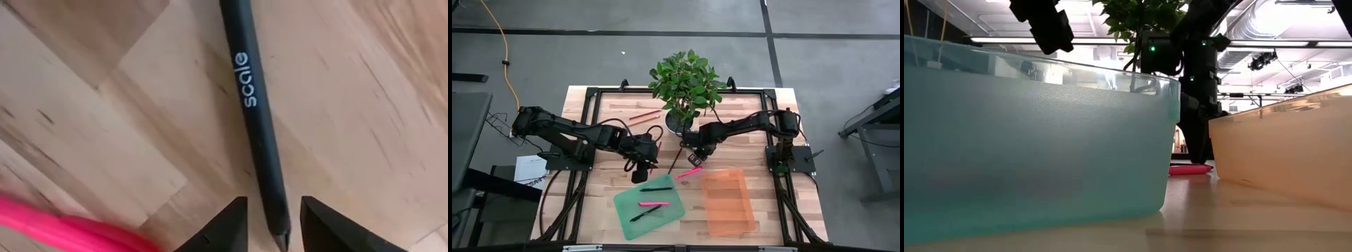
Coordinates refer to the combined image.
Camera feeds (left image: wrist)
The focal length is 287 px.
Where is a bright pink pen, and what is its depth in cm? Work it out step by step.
Pixel: (60, 231)
Opposite edges: (54, 246), (63, 215)
Span in the image = √((63 − 54)² + (246 − 215)²) = 32 px
Real span ≈ 1.3 cm
Depth = focal length × real span ÷ span in the image = 287 × 1.3 ÷ 32 = 11.7 cm
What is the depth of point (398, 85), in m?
0.10
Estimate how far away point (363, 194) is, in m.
0.12
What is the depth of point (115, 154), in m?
0.12
